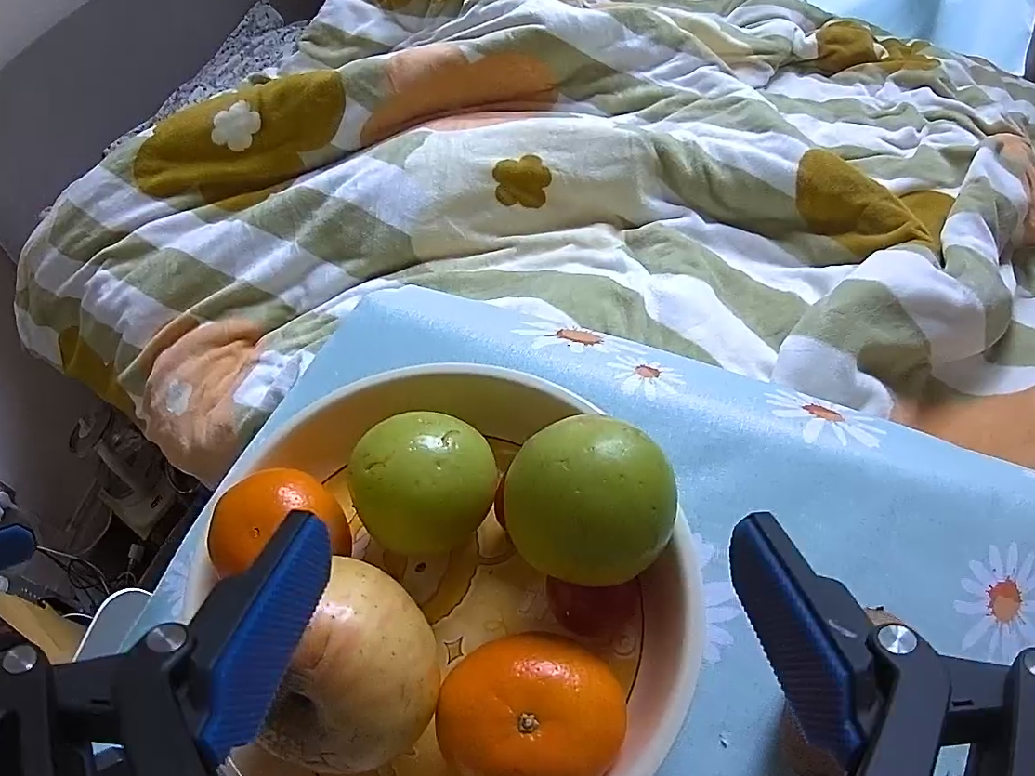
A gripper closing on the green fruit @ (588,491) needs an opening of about 5.2 centimetres.
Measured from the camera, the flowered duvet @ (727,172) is 55.1 centimetres away.
